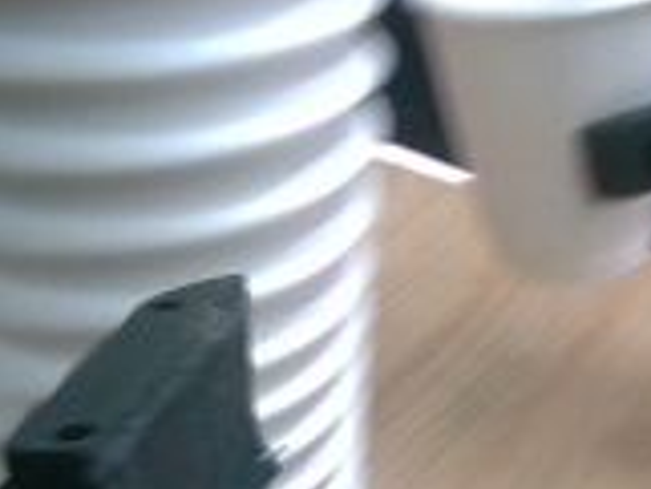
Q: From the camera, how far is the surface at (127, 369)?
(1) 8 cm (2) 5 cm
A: 1
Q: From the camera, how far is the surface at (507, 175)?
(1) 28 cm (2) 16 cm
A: 1
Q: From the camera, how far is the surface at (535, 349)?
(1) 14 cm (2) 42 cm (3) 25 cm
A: 2
